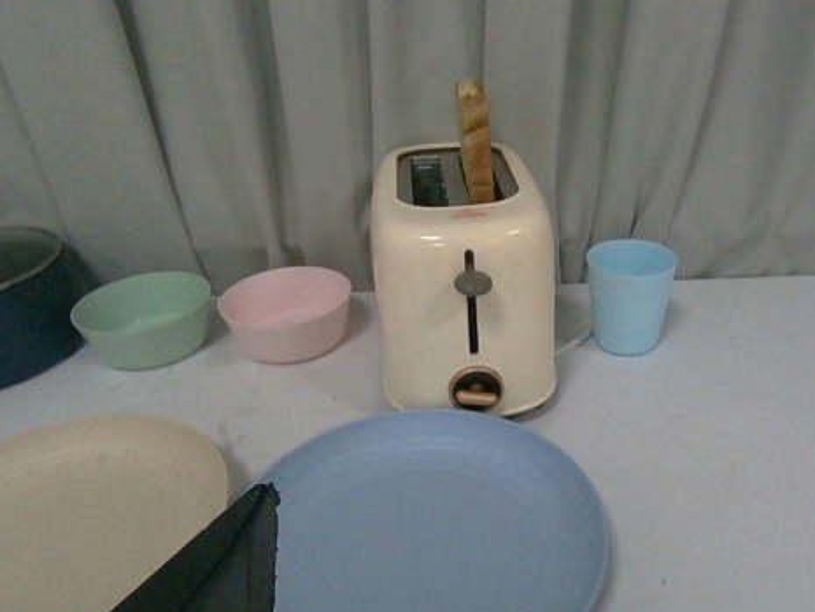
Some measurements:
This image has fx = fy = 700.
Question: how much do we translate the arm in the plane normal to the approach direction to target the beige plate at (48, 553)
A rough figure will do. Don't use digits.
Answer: left: two hundred seventy-seven millimetres / down: two hundred sixty-seven millimetres

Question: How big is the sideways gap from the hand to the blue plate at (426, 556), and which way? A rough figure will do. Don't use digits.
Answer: left: thirty-nine millimetres

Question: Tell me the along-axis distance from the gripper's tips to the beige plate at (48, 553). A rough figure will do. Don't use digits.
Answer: two hundred twenty-eight millimetres

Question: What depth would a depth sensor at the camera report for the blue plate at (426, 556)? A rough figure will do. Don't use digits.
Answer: four hundred twenty-three millimetres

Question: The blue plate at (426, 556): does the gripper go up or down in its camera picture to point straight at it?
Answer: down

